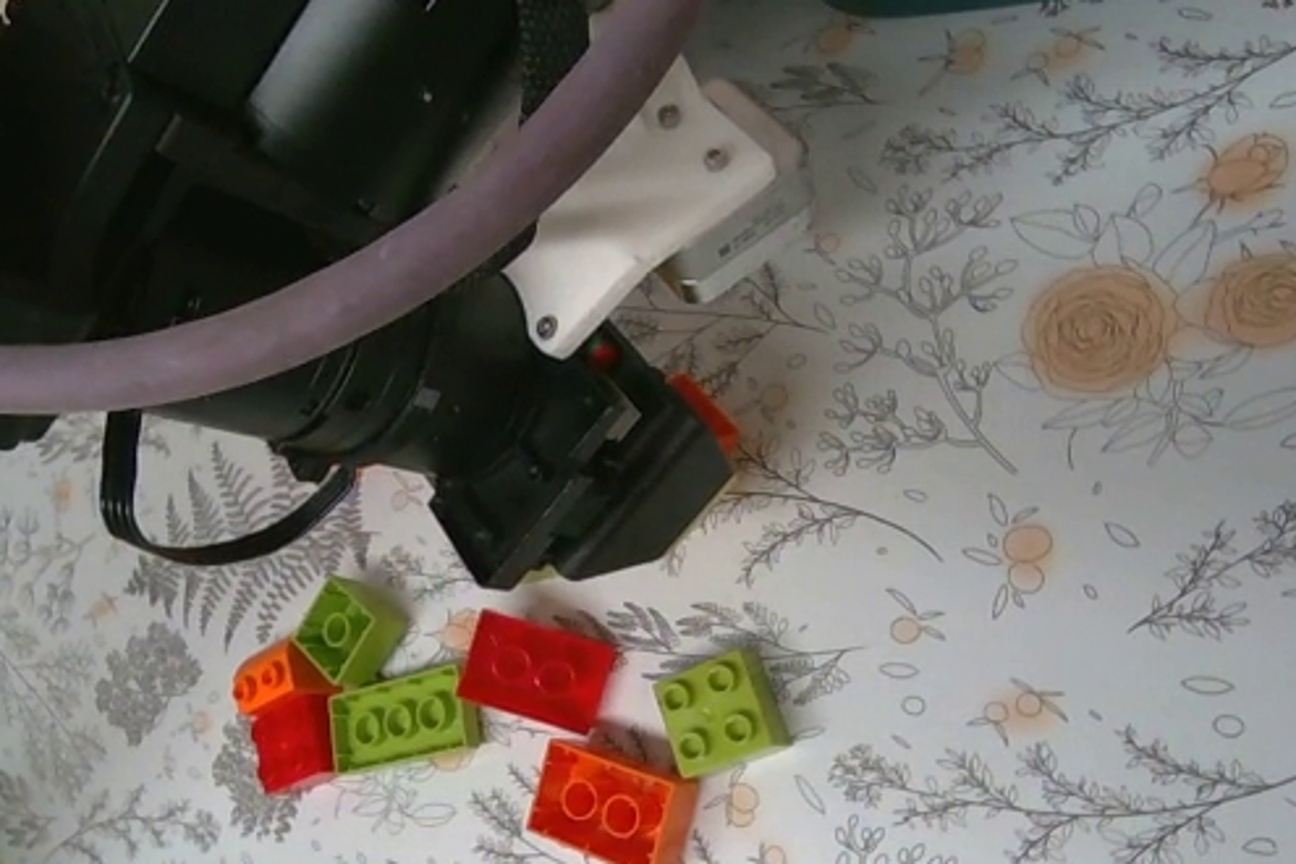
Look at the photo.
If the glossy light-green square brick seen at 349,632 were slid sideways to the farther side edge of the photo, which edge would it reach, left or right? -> right
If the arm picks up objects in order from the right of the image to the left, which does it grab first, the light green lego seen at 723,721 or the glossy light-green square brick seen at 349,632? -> the light green lego
